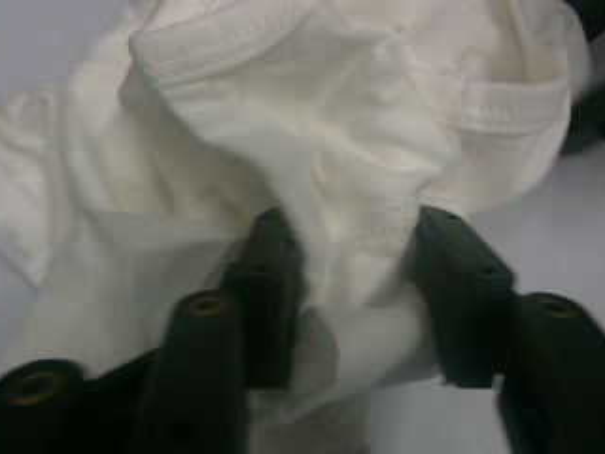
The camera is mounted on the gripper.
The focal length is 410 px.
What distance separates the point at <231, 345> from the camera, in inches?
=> approx. 2.5 inches
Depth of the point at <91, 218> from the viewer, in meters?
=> approx. 0.102 meters
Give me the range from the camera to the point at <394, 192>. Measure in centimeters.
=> approx. 9.8 centimeters
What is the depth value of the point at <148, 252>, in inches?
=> approx. 3.9 inches
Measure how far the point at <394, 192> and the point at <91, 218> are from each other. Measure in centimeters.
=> approx. 7.4 centimeters
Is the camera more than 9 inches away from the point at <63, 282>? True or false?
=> false
